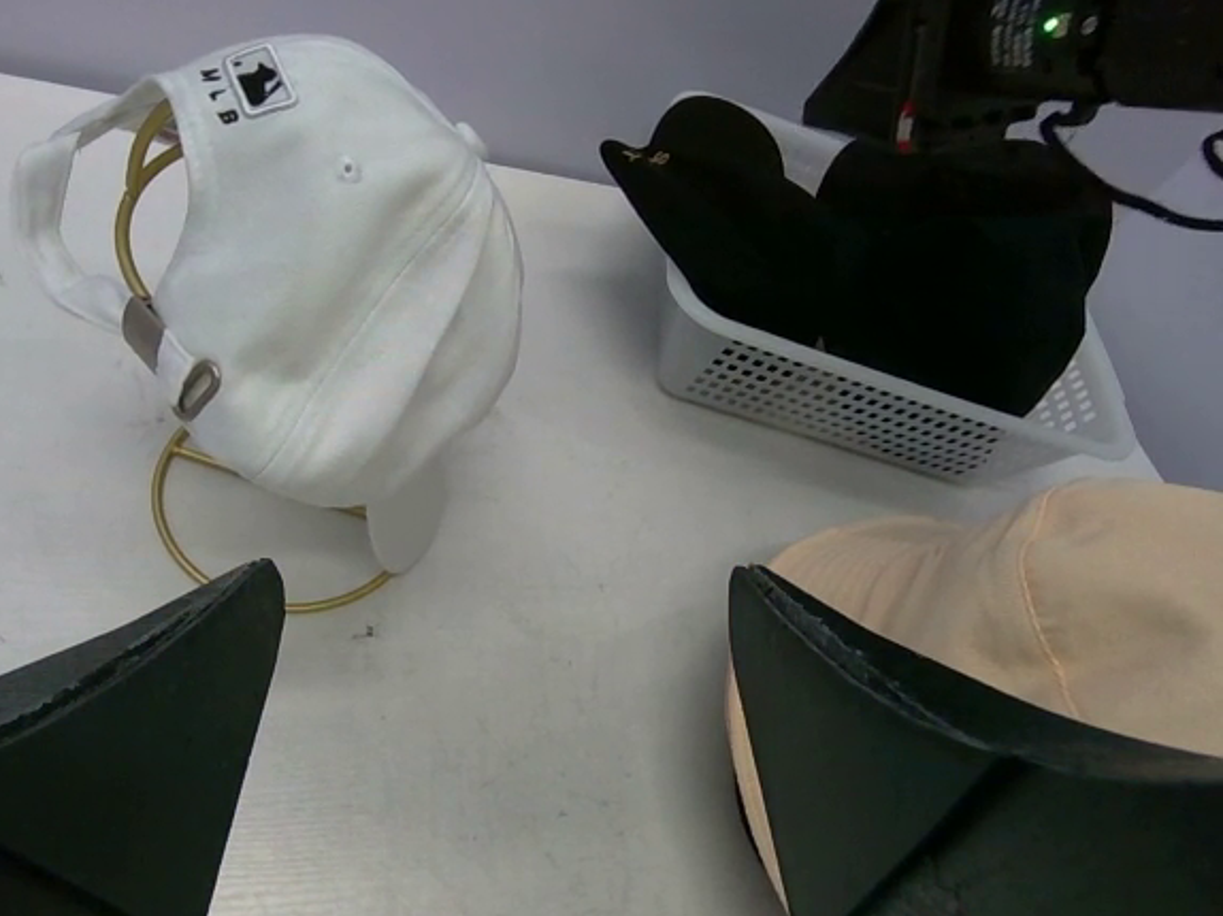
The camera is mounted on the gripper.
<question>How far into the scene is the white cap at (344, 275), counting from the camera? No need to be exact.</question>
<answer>27 cm.</answer>
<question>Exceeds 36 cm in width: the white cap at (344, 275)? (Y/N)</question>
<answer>N.</answer>
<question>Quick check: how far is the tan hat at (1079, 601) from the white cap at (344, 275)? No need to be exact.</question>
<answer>26 cm.</answer>
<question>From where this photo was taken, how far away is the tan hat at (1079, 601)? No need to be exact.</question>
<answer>28 cm.</answer>
